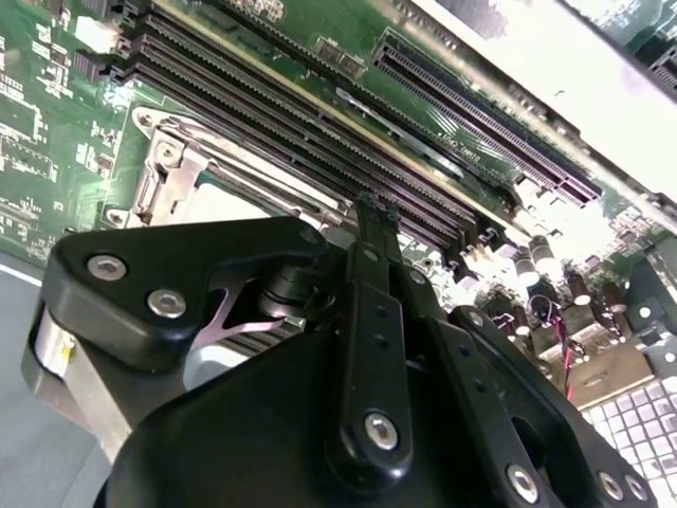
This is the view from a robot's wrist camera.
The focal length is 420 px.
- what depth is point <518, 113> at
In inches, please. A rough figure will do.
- Point <518, 113> sits about 5 inches away.
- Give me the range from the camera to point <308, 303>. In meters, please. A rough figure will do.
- It's about 0.11 meters away.
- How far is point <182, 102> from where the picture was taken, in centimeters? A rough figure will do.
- 14 centimeters.
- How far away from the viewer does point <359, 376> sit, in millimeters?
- The camera is 70 millimeters from point <359, 376>.
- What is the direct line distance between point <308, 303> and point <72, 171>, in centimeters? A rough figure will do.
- It comes to 13 centimeters.
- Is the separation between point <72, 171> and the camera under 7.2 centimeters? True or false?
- False
